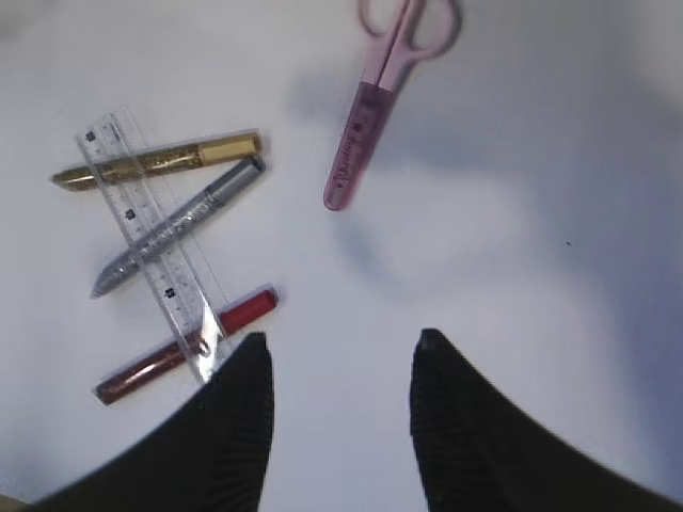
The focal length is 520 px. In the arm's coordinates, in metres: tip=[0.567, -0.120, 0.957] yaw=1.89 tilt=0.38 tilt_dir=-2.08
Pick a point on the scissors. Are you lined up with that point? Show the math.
Scissors: at (384, 96)
Spot straight below the gripper: (412, 237)
Offset right in the image ≈ -0.016 m
Offset up in the image ≈ 0.073 m
Image right, in the arm's axes = (cos(yaw), sin(yaw)) = (cos(1.89), sin(1.89)) = (-0.314, 0.949)
Image up, in the arm's axes = (-sin(yaw), cos(yaw)) = (-0.949, -0.314)
Move = offset right × image right + offset up × image up = -0.016 × (-0.314, 0.949) + 0.073 × (-0.949, -0.314) = (-0.064, -0.038) m
Goal = tip + move = (0.567, -0.120) + (-0.064, -0.038) = (0.503, -0.158) m
Distance to move = √((-0.064)² + (-0.038)²) = 0.074 m
Lined up (within 0.02 m)? 0.074 ≥ 0.02, so no
